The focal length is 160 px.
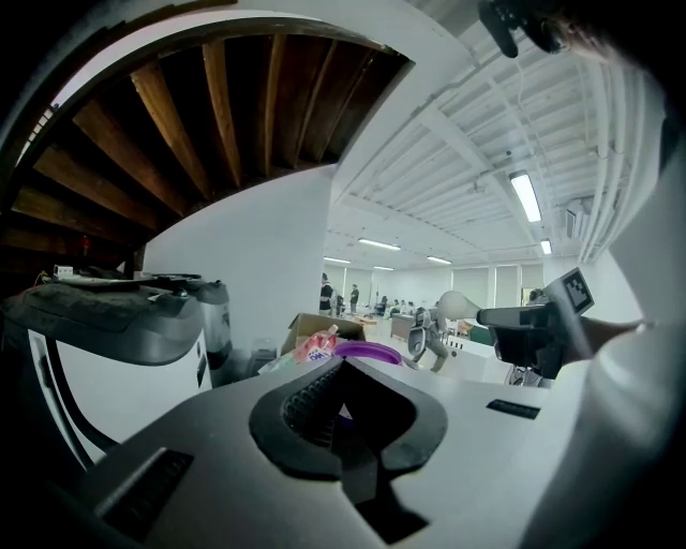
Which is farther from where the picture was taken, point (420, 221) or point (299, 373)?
point (420, 221)

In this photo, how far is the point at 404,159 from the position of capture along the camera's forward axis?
1523 millimetres

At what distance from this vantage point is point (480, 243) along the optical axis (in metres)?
3.556

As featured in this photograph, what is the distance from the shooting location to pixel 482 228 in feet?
8.845

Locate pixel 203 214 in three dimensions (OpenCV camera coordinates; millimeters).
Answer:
(-1210, -538, 1119)

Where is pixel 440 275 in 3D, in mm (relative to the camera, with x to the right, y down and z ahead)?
(3583, -39, 5332)

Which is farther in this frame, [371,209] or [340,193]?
[371,209]

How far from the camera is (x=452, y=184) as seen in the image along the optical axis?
175.2 centimetres

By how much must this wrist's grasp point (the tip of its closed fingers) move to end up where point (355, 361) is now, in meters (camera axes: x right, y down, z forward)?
(0.001, 0.003, -0.011)

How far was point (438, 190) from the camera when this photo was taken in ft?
6.374

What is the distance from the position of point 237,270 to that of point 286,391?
1.498 meters

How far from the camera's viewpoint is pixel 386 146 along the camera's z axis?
114.6cm

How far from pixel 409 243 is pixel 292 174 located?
3.674 m

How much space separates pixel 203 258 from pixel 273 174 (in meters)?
1.005

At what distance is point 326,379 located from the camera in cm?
8.8

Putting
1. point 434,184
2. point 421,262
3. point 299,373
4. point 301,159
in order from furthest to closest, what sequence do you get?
point 421,262 > point 434,184 > point 301,159 > point 299,373

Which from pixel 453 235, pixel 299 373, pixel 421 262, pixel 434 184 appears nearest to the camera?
pixel 299 373

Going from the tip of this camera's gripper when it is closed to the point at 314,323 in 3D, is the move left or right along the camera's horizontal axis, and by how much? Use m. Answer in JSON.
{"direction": "left", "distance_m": 0.195}

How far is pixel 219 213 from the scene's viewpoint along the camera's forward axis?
1.183m

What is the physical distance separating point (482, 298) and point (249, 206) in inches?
246.59

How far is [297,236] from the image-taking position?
4.947ft

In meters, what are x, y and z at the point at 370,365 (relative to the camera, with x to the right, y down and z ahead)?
(0.019, 0.057, 0.095)

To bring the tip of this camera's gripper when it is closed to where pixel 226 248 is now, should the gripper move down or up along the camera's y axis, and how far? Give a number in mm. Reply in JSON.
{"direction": "up", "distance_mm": 297}

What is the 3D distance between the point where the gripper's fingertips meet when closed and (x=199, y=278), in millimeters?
1398

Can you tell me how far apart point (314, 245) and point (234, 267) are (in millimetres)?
778

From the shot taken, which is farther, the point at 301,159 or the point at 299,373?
the point at 301,159

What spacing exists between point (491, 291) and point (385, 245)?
3.820m
